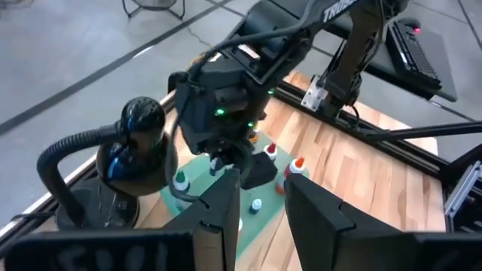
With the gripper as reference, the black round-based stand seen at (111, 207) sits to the left.
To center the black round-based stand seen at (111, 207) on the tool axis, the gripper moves 237 mm to the left and 198 mm down.
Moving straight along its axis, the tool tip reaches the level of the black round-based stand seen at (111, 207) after 252 mm.
